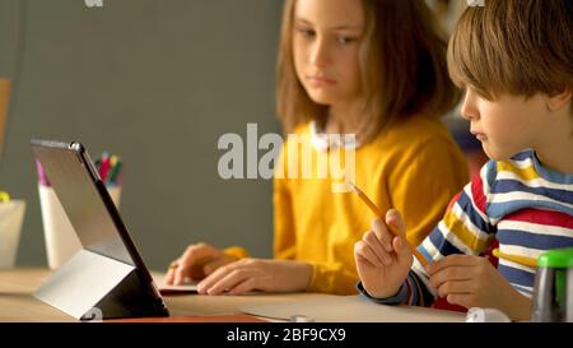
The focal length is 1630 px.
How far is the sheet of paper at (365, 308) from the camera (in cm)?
171.5
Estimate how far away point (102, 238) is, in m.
1.704
